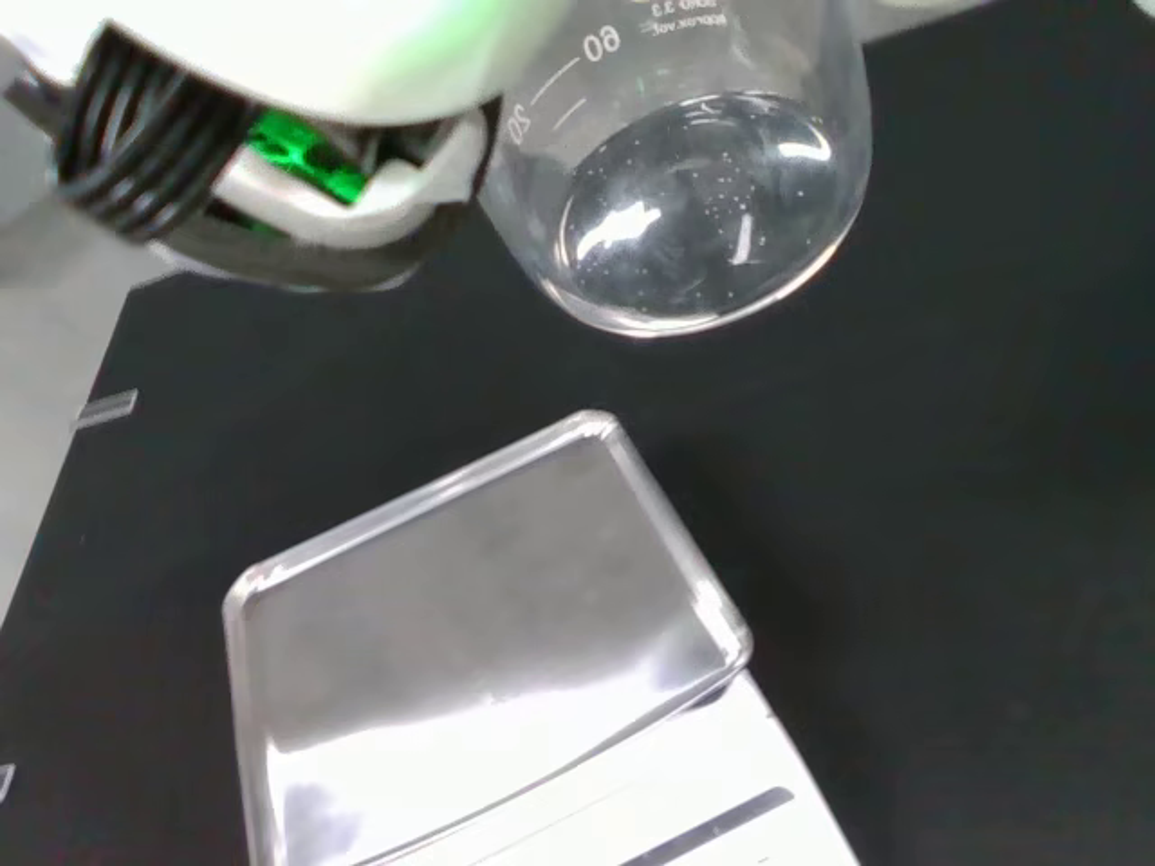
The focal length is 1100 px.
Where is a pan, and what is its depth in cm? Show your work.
Location: (480, 623)
Opposite edges: (238, 755), (690, 537)
Span in pixels = √((690 − 238)² + (755 − 537)²) = 502 px
True span ≈ 18.7 cm
Depth = focal length × true span ÷ span in pixels = 1100 × 18.7 ÷ 502 = 41.0 cm
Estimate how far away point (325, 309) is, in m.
0.70
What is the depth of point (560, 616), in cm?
41.5
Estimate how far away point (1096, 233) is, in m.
0.48
